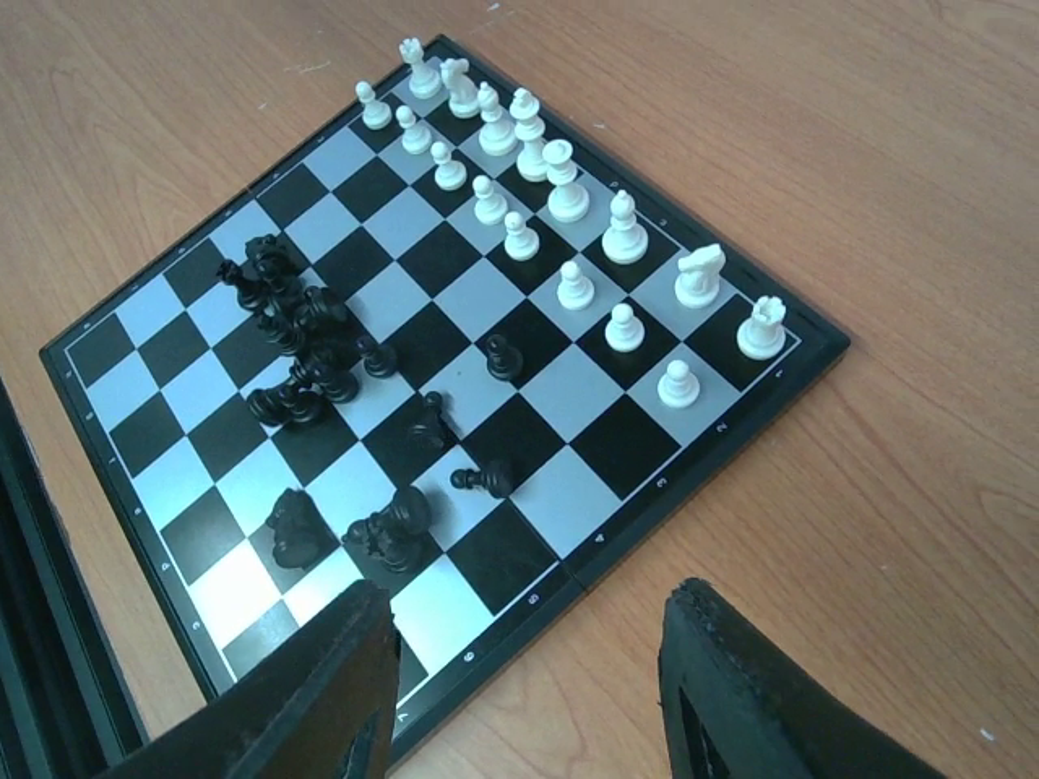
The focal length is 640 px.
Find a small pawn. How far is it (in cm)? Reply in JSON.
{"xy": [377, 114], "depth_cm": 33.8}
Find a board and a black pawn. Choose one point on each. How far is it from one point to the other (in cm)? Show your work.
Board: at (156, 372), depth ≈ 31.2 cm
Black pawn: at (504, 356), depth ≈ 26.7 cm
Gap across the image ≈ 17.3 cm
Depth gap = 31.2 - 26.7 = 4.5 cm
Straight-line distance = √(gap across the image² + depth gap²) = √(17.3² + 4.5²) = 17.9 cm
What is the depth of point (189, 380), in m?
0.31
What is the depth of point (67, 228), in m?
0.39
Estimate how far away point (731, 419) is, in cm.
24.5
